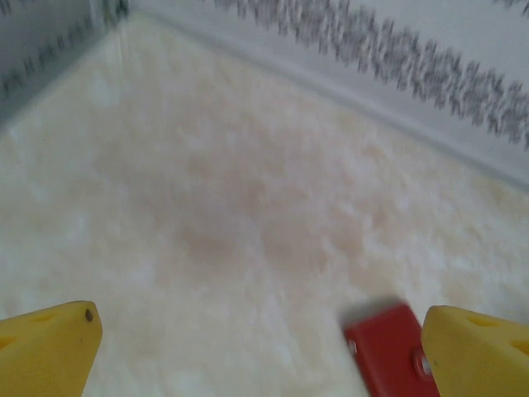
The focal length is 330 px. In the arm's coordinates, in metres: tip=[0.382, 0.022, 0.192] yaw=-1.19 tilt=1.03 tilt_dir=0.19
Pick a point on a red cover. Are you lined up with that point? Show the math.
Red cover: at (384, 342)
Spot straight below the gripper: (184, 367)
Offset right in the image ≈ 0.165 m
Offset up in the image ≈ 0.024 m
Image right, in the arm's axes = (cos(yaw), sin(yaw)) = (cos(-1.19), sin(-1.19)) = (0.372, -0.928)
Image up, in the arm's axes = (-sin(yaw), cos(yaw)) = (0.928, 0.372)
Move = offset right · image right + offset up · image up = 0.165 · (0.372, -0.928) + 0.024 · (0.928, 0.372) = (0.084, -0.144) m
Goal = tip + move = (0.382, 0.022) + (0.084, -0.144) = (0.466, -0.122) m
Distance to move = √(0.084² + (-0.144)²) = 0.167 m
Lined up (within 0.02 m)? 0.167 ≥ 0.02, so no
